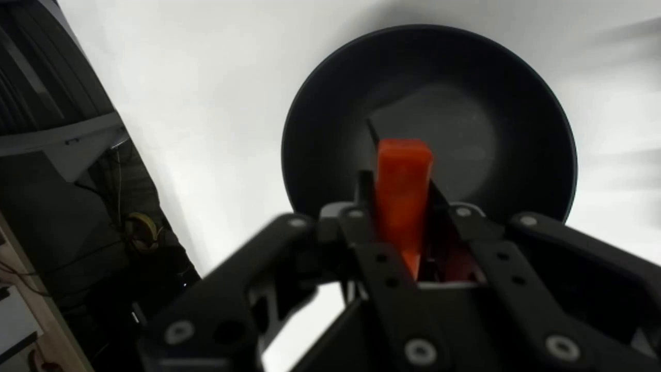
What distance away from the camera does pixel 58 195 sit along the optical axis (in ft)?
5.438

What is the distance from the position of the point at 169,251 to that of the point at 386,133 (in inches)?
67.48

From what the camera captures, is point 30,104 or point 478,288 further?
point 30,104

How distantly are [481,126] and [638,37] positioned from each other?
10.0 centimetres

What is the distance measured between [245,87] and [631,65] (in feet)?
1.000

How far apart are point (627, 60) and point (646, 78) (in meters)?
0.015

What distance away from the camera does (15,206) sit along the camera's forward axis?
1.548 meters

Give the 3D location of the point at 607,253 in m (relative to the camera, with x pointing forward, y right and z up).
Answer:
(0.104, 0.075, -0.018)

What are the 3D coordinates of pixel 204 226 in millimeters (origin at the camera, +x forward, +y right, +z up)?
(478, -162, -48)

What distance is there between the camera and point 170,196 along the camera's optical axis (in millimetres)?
486

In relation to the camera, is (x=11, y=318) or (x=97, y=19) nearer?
(x=97, y=19)

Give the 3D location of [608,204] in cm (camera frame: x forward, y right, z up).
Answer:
(26.4, 19.2, -1.2)

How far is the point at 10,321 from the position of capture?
1.352 metres

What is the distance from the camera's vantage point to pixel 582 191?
0.270m

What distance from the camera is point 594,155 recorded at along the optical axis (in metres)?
0.258

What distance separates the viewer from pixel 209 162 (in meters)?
0.433

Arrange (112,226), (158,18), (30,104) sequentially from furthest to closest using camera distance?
(112,226) → (30,104) → (158,18)

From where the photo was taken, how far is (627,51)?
23.1 cm

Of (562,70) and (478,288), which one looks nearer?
(478,288)

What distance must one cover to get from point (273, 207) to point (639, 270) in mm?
348

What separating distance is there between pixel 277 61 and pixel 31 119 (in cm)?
62.0

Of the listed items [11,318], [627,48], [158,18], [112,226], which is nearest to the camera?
[627,48]

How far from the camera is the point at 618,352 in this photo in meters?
0.074
